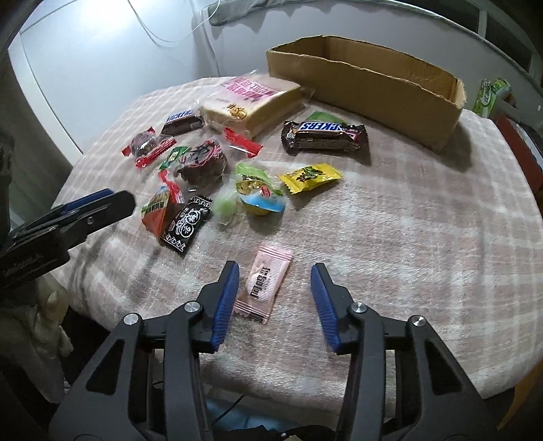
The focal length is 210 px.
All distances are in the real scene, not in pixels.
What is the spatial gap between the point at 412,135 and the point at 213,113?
8.51 inches

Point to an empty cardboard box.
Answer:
(366, 68)

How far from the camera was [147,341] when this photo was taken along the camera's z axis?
5.9 centimetres

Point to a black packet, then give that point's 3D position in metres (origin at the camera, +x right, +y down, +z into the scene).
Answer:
(187, 223), at (-0.064, 0.007, 0.149)

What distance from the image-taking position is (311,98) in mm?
240

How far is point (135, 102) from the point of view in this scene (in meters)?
0.39

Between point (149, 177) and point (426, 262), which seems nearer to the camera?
point (426, 262)

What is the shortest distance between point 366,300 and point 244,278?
0.08 metres

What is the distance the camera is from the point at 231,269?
10.8 cm

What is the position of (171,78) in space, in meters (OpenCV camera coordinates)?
(-0.330, -0.445, 0.521)

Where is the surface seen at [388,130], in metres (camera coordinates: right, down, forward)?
(0.129, -0.094, 0.194)

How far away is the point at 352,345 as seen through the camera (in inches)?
2.41

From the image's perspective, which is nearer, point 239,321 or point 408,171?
point 239,321

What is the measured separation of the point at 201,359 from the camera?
101 mm

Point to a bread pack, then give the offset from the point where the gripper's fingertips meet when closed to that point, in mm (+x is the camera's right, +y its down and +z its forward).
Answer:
(250, 98), offset (-24, -162, 71)

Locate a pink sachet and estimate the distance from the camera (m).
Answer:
[266,284], 0.123 m

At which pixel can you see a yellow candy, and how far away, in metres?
(311, 176), 0.152 metres

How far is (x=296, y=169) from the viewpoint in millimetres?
173

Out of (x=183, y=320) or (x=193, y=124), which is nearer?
(x=183, y=320)

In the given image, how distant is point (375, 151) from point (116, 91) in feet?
1.89

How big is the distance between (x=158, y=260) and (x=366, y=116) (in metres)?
0.26

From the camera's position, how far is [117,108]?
0.37 meters
